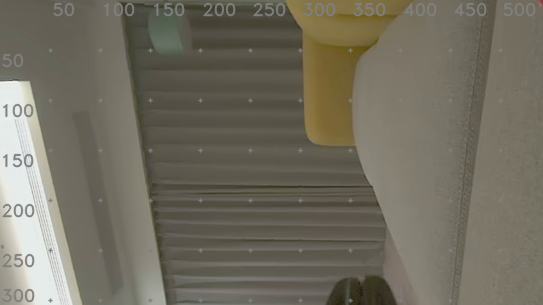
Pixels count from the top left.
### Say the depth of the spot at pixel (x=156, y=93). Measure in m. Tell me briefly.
3.96 metres, roughly.

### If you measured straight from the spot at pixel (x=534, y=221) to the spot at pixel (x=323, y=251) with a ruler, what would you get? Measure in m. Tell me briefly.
Estimated: 3.81 metres.

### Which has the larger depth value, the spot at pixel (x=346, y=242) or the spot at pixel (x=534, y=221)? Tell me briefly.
Probably the spot at pixel (x=346, y=242).

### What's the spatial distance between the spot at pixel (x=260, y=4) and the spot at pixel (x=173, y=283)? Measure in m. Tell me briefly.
Best guess: 2.51 metres.

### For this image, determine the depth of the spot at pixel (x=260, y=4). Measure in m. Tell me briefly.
Depth: 3.71 metres.

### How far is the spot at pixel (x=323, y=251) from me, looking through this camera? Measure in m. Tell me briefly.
It's about 3.92 metres away.

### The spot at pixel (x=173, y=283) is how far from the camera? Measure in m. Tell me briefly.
The spot at pixel (x=173, y=283) sits about 4.20 metres away.

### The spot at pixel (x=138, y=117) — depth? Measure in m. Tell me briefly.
4.00 metres or so.

